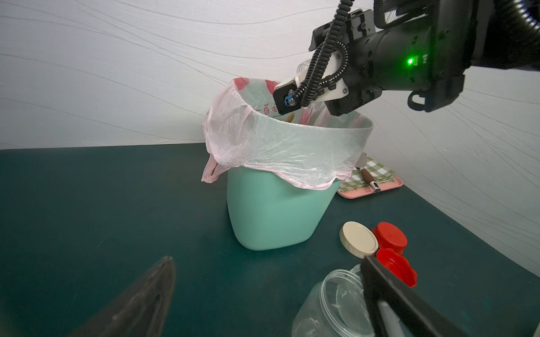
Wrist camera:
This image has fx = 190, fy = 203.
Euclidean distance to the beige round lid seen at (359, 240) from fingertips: 40 centimeters
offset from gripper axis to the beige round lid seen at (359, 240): right: 20 centimeters, down: 24 centimeters
